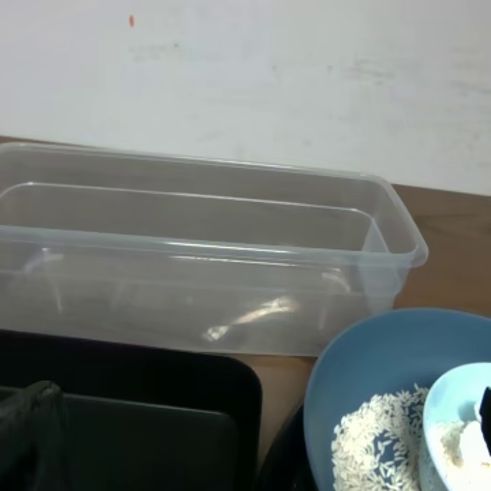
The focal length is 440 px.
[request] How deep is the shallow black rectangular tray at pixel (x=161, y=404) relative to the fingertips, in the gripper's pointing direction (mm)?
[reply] I'd say 133 millimeters.
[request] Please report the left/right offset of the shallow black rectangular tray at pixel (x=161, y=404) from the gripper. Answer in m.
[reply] Should be 0.071 meters left.
